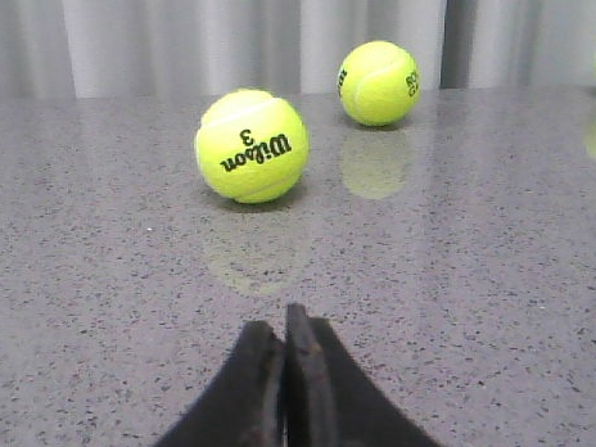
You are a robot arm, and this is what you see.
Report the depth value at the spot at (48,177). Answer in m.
Around 0.449 m.
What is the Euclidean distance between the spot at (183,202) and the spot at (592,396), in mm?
My estimate is 258 mm.
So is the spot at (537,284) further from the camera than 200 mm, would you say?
yes
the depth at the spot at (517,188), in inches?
The depth is 16.1 in.
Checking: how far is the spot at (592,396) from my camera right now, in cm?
Its depth is about 23.0 cm.
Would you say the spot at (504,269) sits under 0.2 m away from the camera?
no
